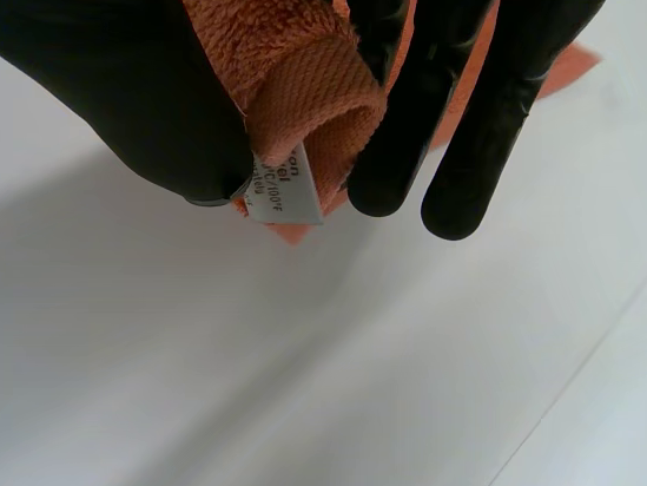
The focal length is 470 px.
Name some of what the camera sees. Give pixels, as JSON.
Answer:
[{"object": "small white label", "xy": [289, 189]}]

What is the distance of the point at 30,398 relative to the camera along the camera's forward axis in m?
0.166

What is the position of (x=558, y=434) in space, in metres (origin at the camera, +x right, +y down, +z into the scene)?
(0.127, 0.104, 0.258)

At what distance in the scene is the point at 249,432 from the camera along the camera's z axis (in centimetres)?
19.3

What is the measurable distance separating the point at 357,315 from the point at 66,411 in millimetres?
124

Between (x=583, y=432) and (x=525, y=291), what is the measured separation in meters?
0.086

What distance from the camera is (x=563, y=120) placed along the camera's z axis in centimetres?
30.3

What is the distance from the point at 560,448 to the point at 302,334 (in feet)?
0.534

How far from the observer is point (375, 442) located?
0.214 metres

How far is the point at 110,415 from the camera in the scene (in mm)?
175

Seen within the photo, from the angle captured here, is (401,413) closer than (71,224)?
No

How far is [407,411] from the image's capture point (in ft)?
0.730

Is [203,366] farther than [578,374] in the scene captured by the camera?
No

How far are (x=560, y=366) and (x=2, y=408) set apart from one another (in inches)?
10.56

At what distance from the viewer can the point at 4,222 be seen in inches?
6.81

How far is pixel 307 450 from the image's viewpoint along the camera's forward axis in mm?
201

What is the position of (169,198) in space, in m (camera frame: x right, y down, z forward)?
(-0.066, -0.019, 0.195)

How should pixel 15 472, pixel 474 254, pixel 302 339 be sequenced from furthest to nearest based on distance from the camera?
pixel 474 254
pixel 302 339
pixel 15 472
